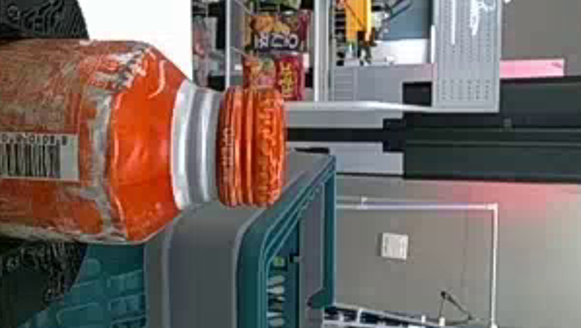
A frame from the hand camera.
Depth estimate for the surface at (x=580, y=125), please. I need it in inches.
51.7 inches

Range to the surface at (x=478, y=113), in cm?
140.1 centimetres

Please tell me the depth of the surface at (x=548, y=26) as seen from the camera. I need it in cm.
418.7 centimetres

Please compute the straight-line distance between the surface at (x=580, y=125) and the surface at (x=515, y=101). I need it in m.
0.180 metres

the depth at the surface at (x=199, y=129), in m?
0.131 metres

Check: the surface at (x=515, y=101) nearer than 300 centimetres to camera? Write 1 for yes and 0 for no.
1

